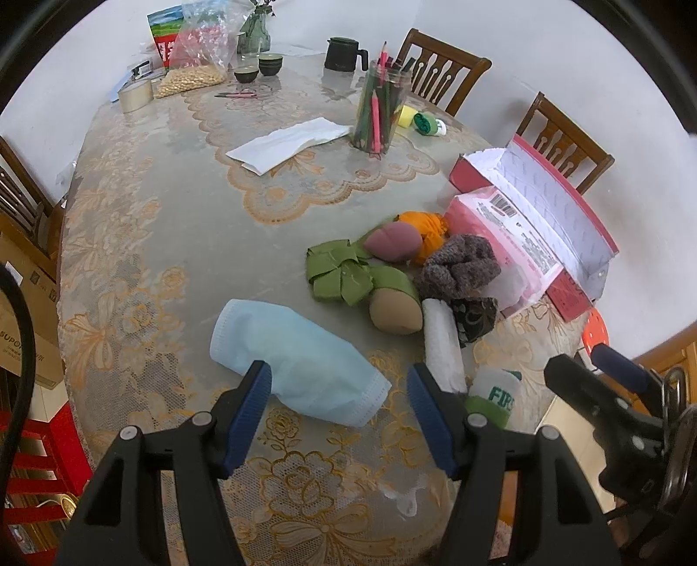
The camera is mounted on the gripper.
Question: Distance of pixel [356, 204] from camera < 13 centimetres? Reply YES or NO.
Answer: NO

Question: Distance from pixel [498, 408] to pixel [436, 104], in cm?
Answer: 119.4 centimetres

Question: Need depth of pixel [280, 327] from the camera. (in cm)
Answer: 18.5 centimetres

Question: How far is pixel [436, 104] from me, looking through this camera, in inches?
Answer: 34.1 inches

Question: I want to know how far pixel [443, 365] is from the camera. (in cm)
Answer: 18.2 centimetres

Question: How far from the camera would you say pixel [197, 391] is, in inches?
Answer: 7.0 inches

